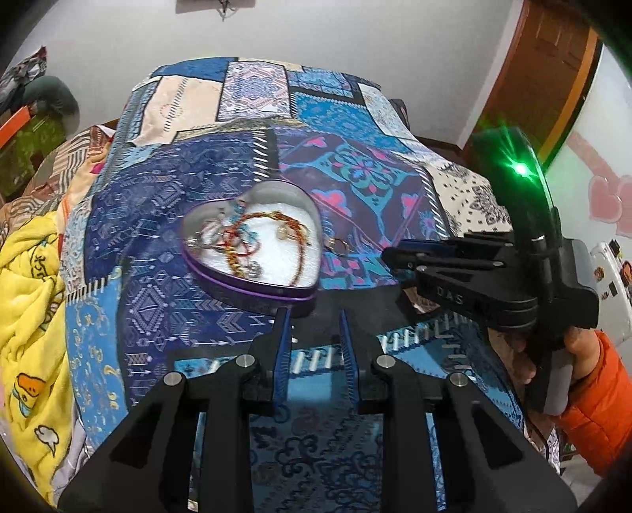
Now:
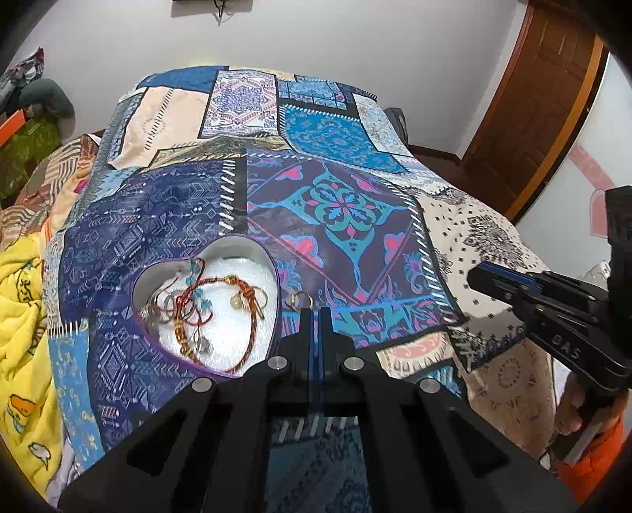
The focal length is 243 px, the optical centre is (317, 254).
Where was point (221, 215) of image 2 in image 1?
[256, 173]
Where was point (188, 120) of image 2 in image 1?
[204, 105]
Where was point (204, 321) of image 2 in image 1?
[251, 251]
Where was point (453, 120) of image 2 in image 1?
[453, 111]
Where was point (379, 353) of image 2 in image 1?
[406, 290]
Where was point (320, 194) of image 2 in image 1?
[343, 159]
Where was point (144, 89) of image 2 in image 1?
[159, 77]
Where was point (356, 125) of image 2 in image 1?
[363, 112]
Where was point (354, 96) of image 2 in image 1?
[360, 85]
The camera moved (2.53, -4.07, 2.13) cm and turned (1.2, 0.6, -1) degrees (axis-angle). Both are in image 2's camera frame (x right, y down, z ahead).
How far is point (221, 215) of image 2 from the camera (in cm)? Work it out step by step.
Same point in image 1: (256, 173)
Lens distortion: too large to triangulate
Estimated depth ≈ 20.3 cm
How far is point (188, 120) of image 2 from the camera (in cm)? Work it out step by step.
Same point in image 1: (204, 105)
Lens distortion: too large to triangulate
Estimated depth ≈ 40.7 cm
